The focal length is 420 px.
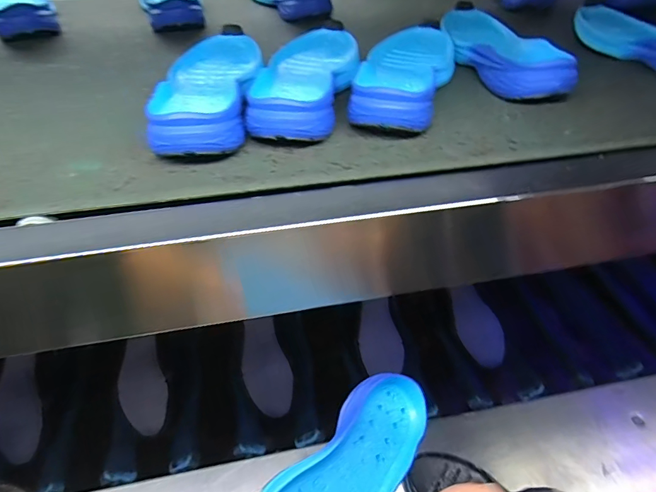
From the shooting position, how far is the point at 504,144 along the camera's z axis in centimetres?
39.1

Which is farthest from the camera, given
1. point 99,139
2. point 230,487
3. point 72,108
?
point 230,487

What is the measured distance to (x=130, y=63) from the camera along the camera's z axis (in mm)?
538

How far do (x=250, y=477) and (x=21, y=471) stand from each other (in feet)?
1.11

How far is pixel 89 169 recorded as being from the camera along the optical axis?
36.4 cm

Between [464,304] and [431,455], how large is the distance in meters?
0.29

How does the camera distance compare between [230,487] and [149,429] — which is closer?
[230,487]

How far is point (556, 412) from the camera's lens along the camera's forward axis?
2.046ft

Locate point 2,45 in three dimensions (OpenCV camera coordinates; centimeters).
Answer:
(-45.5, -28.0, 59.8)

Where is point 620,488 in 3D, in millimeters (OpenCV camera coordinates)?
(391, 324, 553)

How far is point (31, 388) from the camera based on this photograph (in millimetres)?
617

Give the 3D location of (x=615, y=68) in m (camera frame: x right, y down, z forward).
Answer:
(0.370, -0.227, 0.548)

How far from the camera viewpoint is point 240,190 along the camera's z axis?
1.131 ft

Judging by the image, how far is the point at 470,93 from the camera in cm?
48.0

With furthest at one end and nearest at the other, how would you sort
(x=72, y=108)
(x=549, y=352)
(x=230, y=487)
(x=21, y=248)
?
1. (x=549, y=352)
2. (x=230, y=487)
3. (x=72, y=108)
4. (x=21, y=248)

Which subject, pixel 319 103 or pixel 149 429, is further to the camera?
pixel 149 429

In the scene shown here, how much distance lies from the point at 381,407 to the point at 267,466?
218 millimetres

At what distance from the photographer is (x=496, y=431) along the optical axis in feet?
1.96

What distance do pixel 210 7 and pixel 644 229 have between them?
0.99m

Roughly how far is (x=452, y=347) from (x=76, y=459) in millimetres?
619

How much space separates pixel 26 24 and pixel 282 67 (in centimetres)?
37.6

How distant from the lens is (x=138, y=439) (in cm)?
62.6

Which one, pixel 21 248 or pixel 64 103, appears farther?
pixel 64 103
